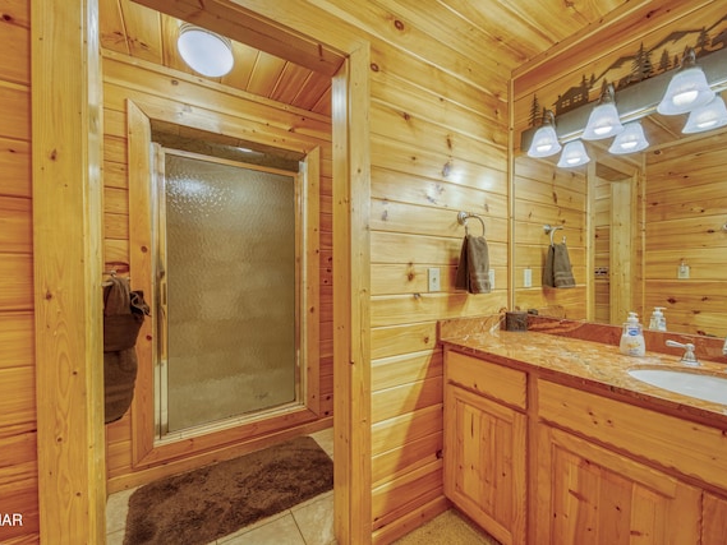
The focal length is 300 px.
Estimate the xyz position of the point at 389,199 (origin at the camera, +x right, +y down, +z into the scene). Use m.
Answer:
(0.12, -0.33, 1.37)

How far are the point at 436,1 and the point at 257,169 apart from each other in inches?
57.0

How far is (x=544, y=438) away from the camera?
1.09m

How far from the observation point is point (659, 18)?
4.12 feet

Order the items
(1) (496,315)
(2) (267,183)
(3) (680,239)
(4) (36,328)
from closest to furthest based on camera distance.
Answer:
(4) (36,328)
(3) (680,239)
(1) (496,315)
(2) (267,183)

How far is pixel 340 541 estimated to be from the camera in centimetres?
133

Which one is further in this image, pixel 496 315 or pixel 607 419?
pixel 496 315

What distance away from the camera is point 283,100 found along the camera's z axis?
6.96 ft

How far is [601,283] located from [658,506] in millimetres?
978

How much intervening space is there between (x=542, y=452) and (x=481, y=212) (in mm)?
1159

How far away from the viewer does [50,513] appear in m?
0.82

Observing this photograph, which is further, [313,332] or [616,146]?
[313,332]

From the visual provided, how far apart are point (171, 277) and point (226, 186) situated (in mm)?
692

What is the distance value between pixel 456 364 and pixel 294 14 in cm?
159

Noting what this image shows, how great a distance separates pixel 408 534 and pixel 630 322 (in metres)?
1.39

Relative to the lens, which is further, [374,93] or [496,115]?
[496,115]

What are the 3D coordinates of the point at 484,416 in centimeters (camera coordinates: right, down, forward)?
(54, 64, 131)

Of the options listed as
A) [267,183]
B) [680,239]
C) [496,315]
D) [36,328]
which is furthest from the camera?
[267,183]

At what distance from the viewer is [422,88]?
1.47m

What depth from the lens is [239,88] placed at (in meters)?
1.99

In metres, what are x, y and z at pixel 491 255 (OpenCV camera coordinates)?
(0.75, -0.10, 1.71)

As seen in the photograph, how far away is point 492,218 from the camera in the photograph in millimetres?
1713

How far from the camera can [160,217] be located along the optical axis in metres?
1.87
